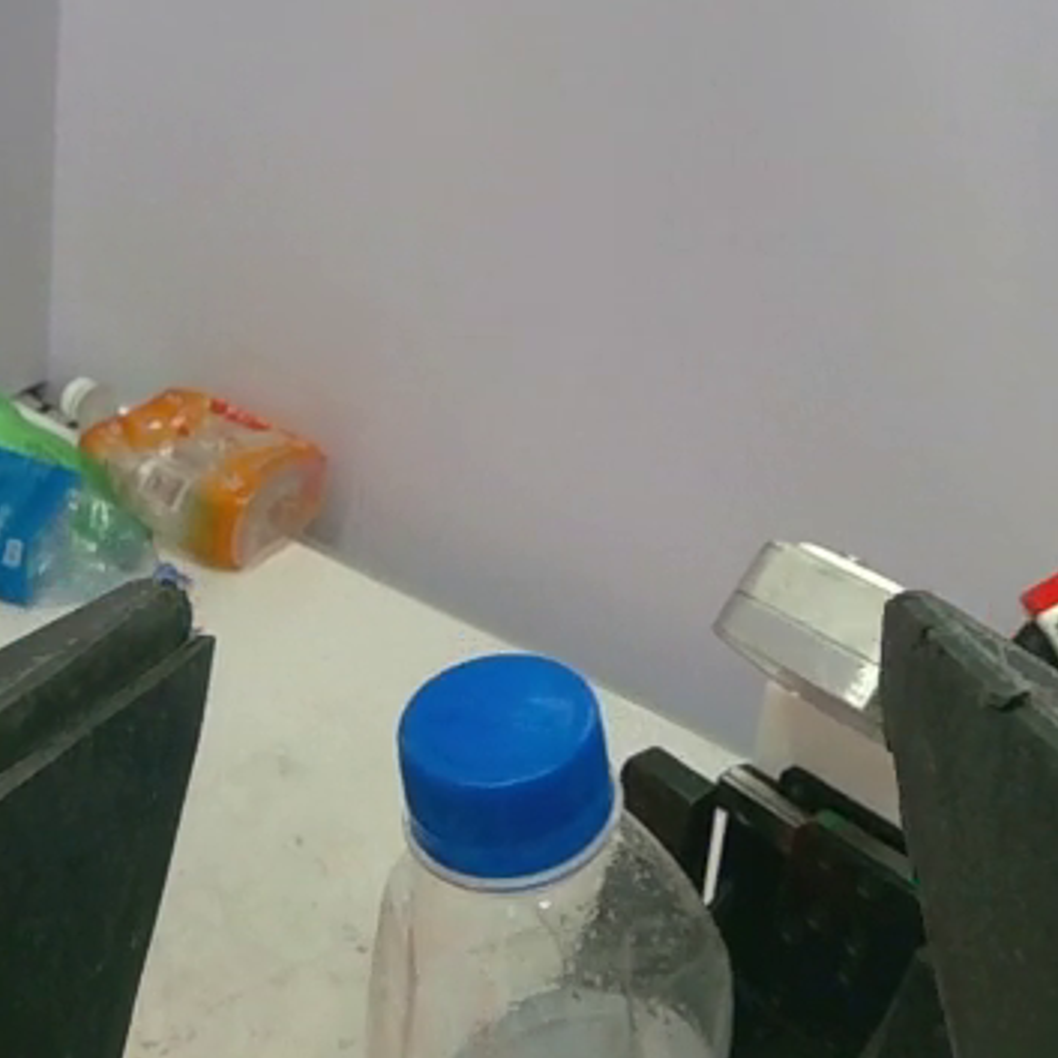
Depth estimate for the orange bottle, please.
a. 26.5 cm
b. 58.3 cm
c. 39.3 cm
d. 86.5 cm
d
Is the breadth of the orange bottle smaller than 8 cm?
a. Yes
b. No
b
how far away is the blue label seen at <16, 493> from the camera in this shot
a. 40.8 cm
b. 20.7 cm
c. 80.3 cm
c
